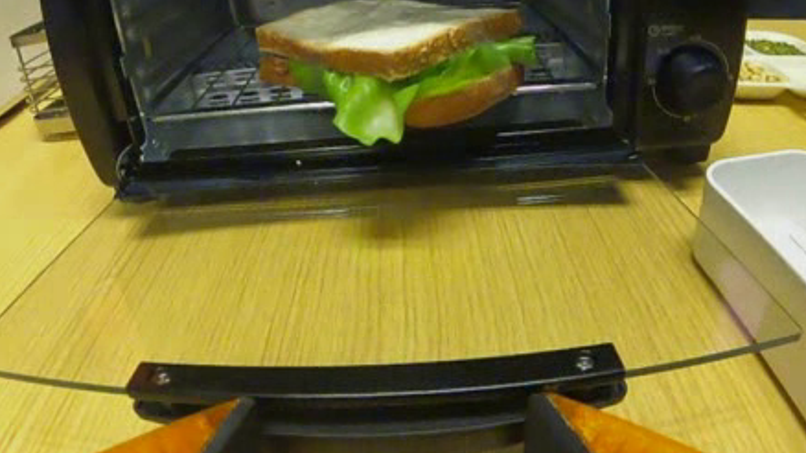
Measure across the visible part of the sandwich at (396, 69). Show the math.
Physical size ≈ 13.6 cm
Edges: (260, 77), (536, 62)
Apparent size = √((536 - 260)² + (77 - 62)²) = 276 px
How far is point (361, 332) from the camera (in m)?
0.208
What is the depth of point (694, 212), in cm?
25.3
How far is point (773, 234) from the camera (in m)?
0.218
